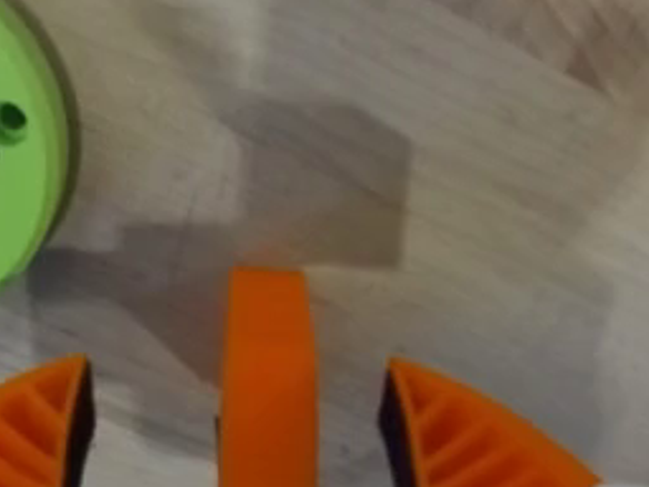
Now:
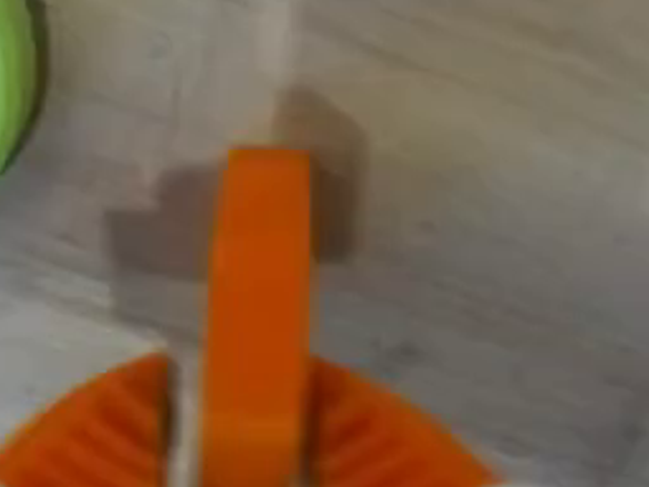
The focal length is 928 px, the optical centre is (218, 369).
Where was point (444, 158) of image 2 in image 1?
[422, 291]
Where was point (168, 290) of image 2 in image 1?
[159, 388]
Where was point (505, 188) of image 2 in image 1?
[472, 322]
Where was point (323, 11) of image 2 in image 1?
[329, 155]
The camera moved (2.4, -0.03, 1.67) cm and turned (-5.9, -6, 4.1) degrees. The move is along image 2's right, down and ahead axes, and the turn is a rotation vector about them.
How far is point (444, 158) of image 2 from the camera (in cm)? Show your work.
Same point in image 1: (422, 291)
Lens distortion: small
Corrected for the turn = (422, 291) rotated by (5.9, 6, -4.1) degrees = (521, 171)
Shift in x = 521 - 444 = 77 px
Pixels from centre = 521 - 218 = 303 px
Depth = (focal length * move right - pixels from centre * move ahead) / shift = (928 * 2.4 - 303 * 1.67) / 77 = (2227.2 - 506.01) / 77 = 1721.19 / 77 = 22.4 cm
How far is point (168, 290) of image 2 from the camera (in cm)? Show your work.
Same point in image 1: (159, 388)
Lens distortion: small
Corrected for the turn = (159, 388) rotated by (5.9, 6, -4.1) degrees = (254, 293)
Shift in x = 254 - 168 = 86 px
Pixels from centre = 254 - 218 = 36 px
Depth = (focal length * move right - pixels from centre * move ahead) / shift = (928 * 2.4 - 36 * 1.67) / 86 = (2227.2 - 60.12) / 86 = 2167.08 / 86 = 25.2 cm
